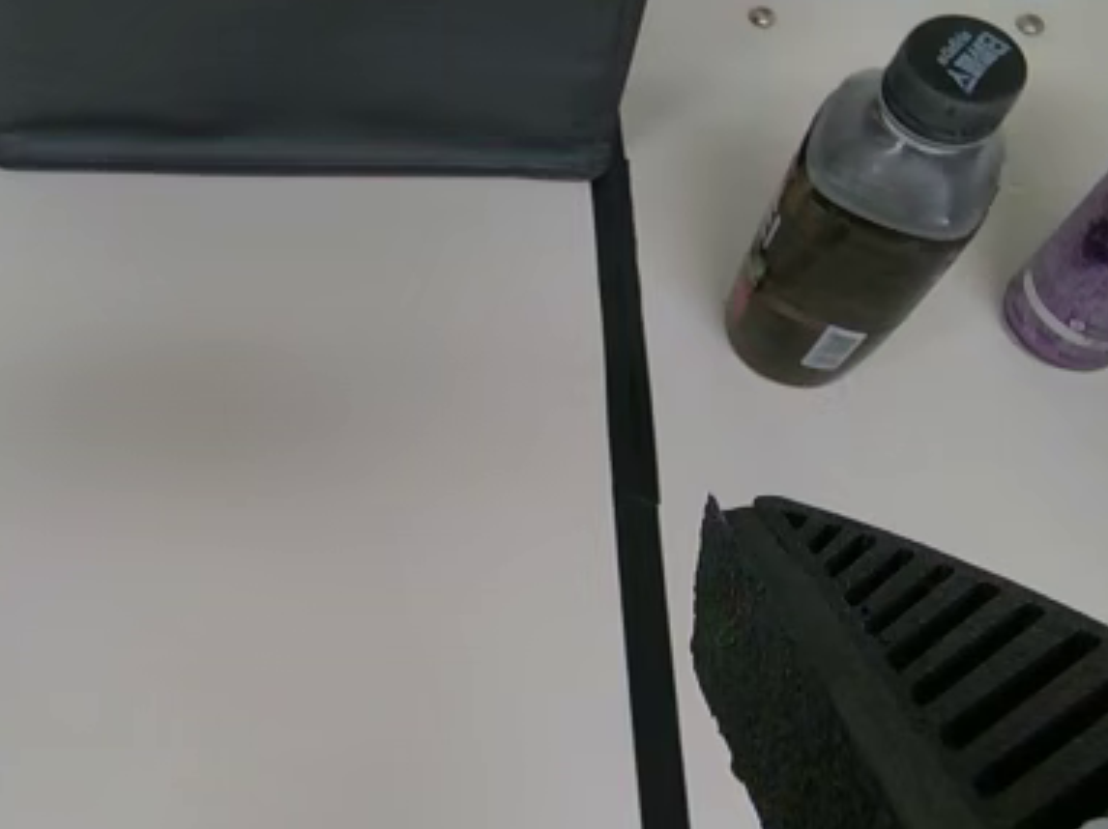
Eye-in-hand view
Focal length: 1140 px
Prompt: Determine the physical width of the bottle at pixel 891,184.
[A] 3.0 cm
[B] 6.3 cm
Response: [B]

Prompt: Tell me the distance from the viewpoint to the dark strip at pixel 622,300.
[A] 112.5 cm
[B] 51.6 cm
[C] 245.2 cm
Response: [B]

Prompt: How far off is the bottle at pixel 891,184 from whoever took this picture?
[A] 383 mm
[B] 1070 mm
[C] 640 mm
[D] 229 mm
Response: [A]

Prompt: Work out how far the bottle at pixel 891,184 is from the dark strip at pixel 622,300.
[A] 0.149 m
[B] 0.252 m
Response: [A]

